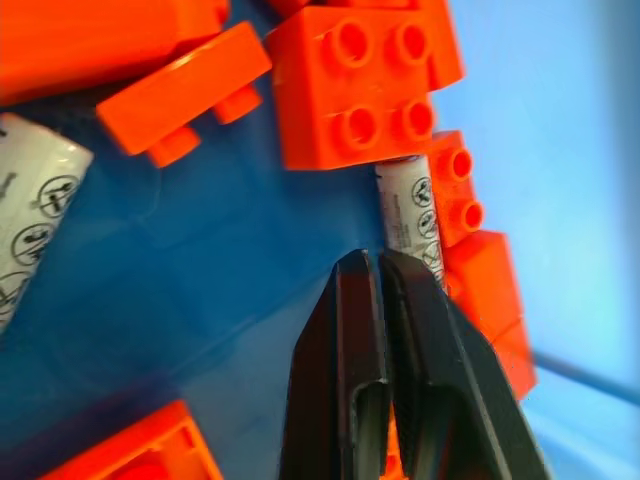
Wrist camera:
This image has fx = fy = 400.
Prompt: Less than 5 cm from the camera: is that where the battery at column 410, row 216 is?
Response: No

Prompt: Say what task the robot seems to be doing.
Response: picking items from a blue bin

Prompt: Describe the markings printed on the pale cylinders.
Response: black circular symbols

Prompt: I want the one farther from the camera, the surface at column 379, row 204 or the surface at column 207, row 311.
Response: surface at column 379, row 204

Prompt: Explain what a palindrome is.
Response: A palindrome is a word or phrase that reads the same forwards and backwards.

Prompt: How much extra depth does the surface at column 247, row 264 have over the surface at column 100, row 88 in cm? Digits only.
Response: 2.1

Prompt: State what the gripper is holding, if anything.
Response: nothing clearly; its jaws look closed

